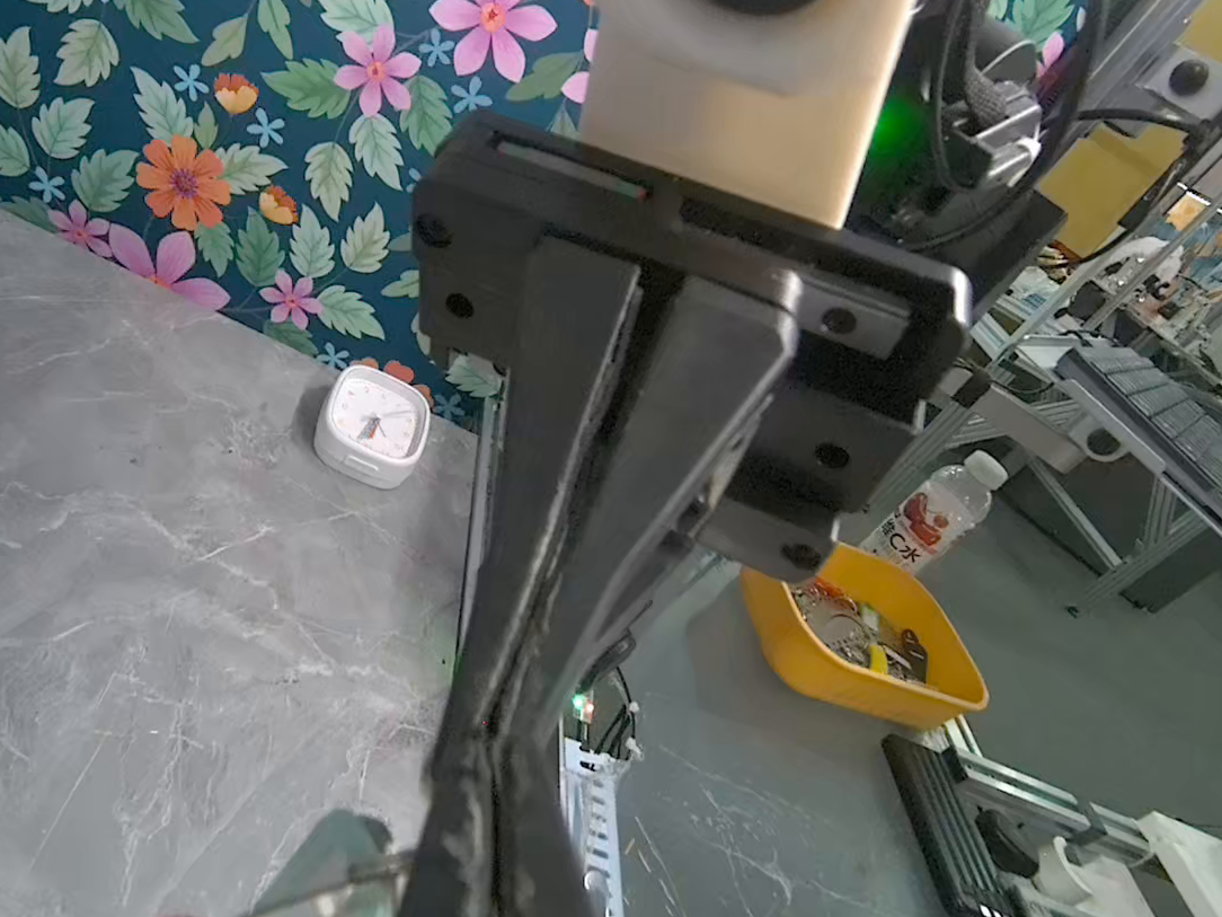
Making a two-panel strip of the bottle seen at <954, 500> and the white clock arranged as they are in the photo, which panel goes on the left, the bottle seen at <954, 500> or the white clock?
The white clock

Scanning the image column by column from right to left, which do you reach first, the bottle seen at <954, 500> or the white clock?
The bottle

